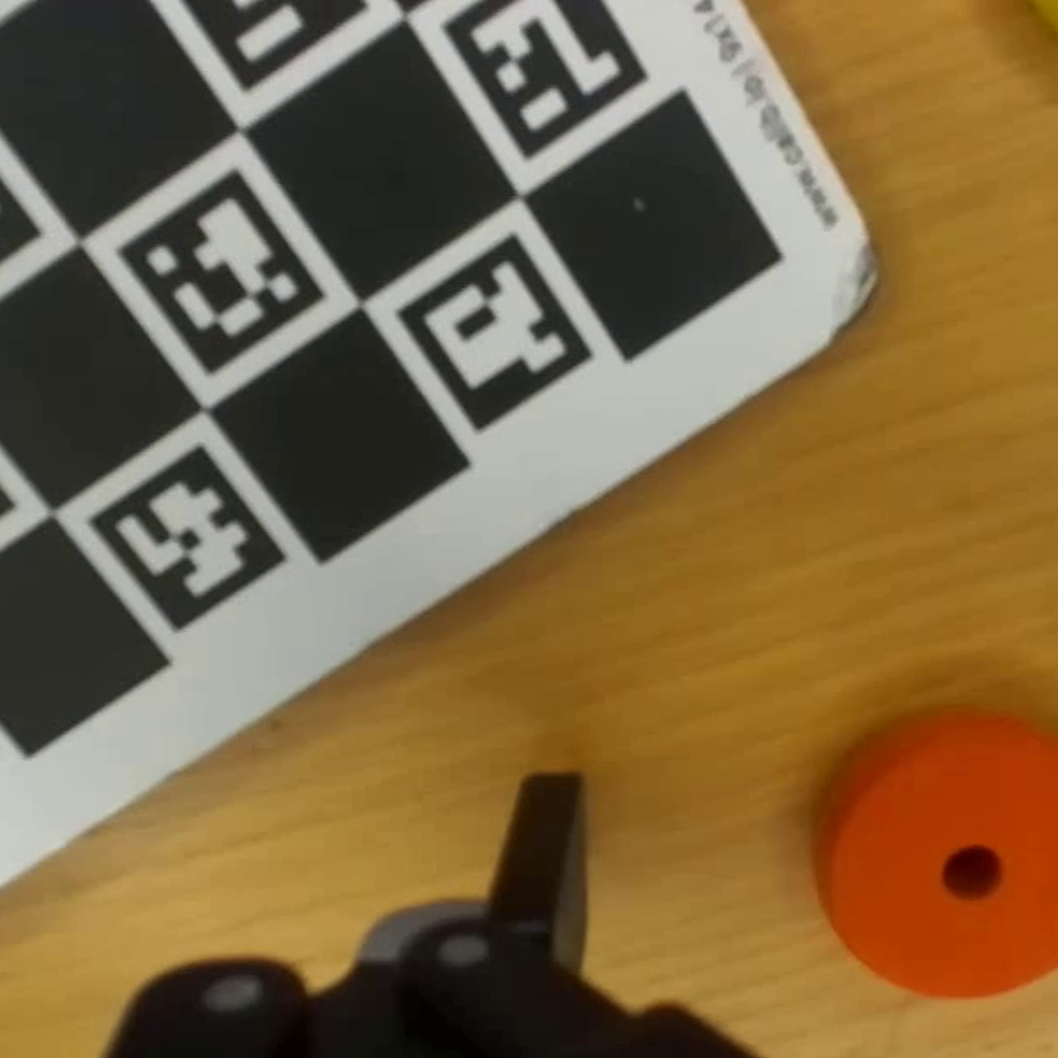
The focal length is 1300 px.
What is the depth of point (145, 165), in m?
0.130
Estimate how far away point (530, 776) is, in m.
0.151
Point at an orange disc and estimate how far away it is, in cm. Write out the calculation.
Pixel: (965, 804)
Edges: (937, 704), (995, 995)
Size in the image = sqrt((995 - 937)^2 + (995 - 704)^2) = 297 px
Physical size ≈ 3.8 cm
Depth = focal length * physical size / size in the image = 1300 * 3.8 / 297 = 16.6 cm
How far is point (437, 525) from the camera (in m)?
0.142
